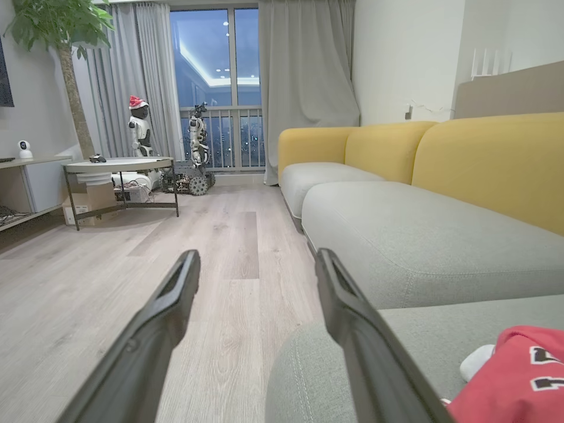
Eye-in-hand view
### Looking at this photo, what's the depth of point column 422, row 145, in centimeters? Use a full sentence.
Point column 422, row 145 is at a depth of 160.1 cm.

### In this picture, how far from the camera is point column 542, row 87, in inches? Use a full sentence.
Point column 542, row 87 is at a depth of 48.9 in.

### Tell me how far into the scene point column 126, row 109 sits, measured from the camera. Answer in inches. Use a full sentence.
The distance between the lens and point column 126, row 109 is 124.5 in.

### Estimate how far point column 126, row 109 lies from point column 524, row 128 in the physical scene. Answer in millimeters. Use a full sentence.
Between point column 524, row 128 and point column 126, row 109, the distance is 3450 mm.

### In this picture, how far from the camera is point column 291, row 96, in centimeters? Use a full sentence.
The distance from the camera to point column 291, row 96 is 339.4 cm.

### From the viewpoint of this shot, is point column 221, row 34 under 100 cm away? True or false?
false

